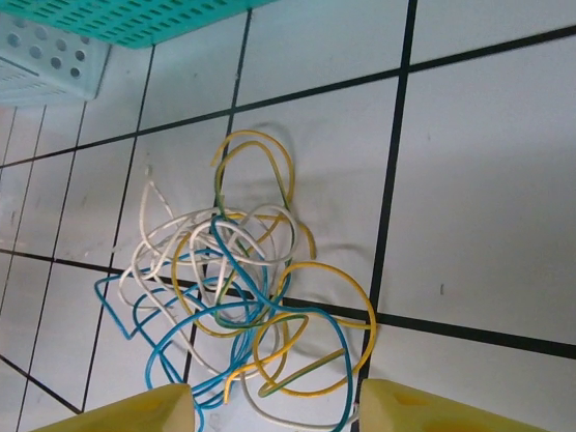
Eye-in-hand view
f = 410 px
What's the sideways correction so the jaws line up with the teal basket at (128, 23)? 9cm left
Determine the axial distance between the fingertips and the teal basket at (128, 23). About 22cm
